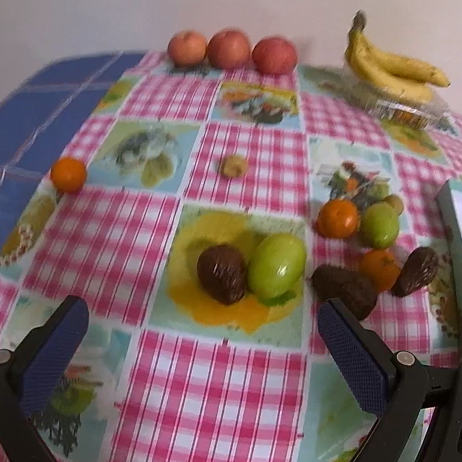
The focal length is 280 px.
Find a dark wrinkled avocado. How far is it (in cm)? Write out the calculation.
Pixel: (222, 264)
Opposite edges: (219, 245), (224, 304)
Apparent span = √((224 − 219)² + (304 − 245)²) = 59 px
Real span ≈ 4.3 cm
Depth = focal length × real span / apparent span = 280 × 4.3 / 59 = 20.4 cm
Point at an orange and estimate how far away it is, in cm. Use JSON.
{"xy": [67, 171], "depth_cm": 25.0}
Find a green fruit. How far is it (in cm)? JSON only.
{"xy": [277, 262], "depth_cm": 18.2}
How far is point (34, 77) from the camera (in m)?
0.496
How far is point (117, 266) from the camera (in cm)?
21.9
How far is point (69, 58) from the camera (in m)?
0.535
